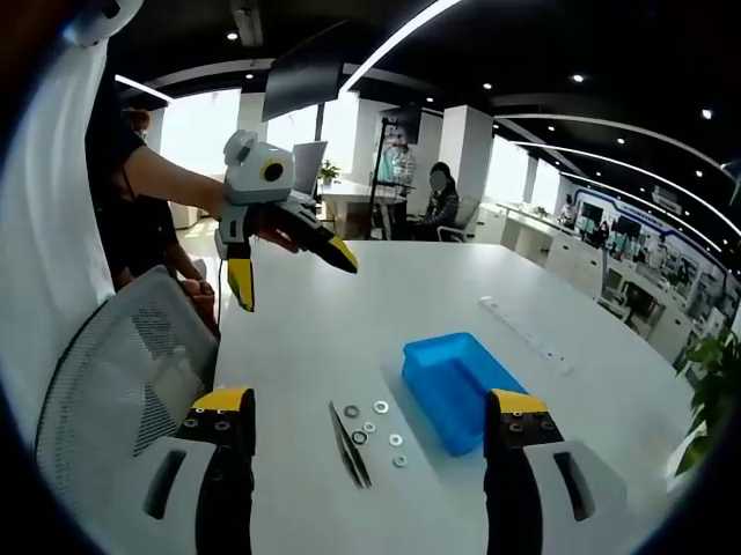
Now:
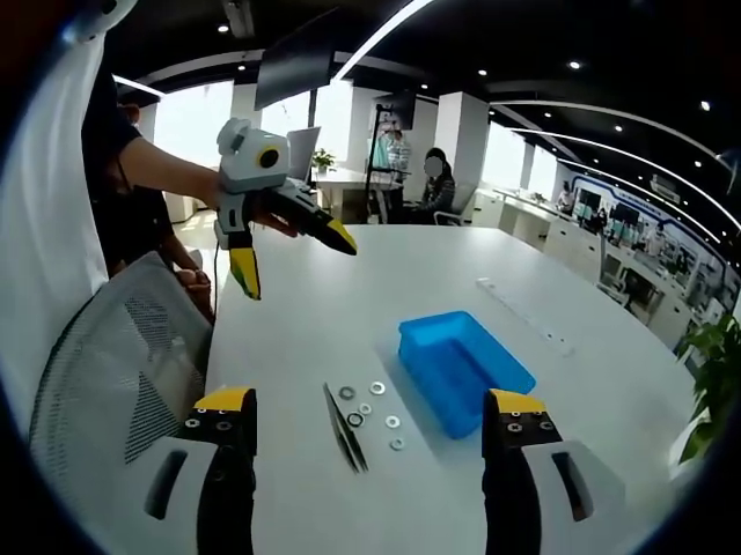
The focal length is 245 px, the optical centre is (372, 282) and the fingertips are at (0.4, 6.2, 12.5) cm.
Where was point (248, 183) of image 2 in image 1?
[252, 195]
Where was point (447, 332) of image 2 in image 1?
[450, 353]
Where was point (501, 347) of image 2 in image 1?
[502, 368]
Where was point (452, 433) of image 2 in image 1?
[452, 450]
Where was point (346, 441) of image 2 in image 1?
[350, 458]
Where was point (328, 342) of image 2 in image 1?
[332, 360]
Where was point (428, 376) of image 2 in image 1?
[432, 396]
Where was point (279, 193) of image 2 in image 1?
[282, 208]
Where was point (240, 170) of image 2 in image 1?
[244, 182]
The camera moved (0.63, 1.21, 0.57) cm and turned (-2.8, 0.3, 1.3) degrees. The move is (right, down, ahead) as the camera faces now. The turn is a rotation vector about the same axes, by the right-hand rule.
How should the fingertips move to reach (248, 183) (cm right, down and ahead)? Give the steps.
Match in image 1: (252, 195)
Lens distortion: too large to triangulate
Estimated depth: about 22.0 cm
Right of the camera: about -13.1 cm
Down from the camera: about -10.5 cm
From the fingertips = (right, down, depth) - fingertips = (-13.1, -10.5, 22.0) - (0.4, 6.2, 12.5) = (-13.5, -16.7, 9.5) cm
Would the fingertips close on that exact spot? no
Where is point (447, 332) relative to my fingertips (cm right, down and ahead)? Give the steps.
Match in image 1: (450, 353)
Lens distortion: small
Corrected for the turn = (450, 353) rotated by (2.8, -0.3, -1.3) degrees = (449, 338)
Shift in y = 338 - 332 = 6 px, too small to triangulate
Estimated depth: about 36.1 cm
Right of the camera: about 11.7 cm
Down from the camera: about 7.7 cm
From the fingertips = (right, down, depth) - fingertips = (11.7, 7.7, 36.1) - (0.4, 6.2, 12.5) = (11.3, 1.5, 23.6) cm
Would the fingertips close on that exact spot? no
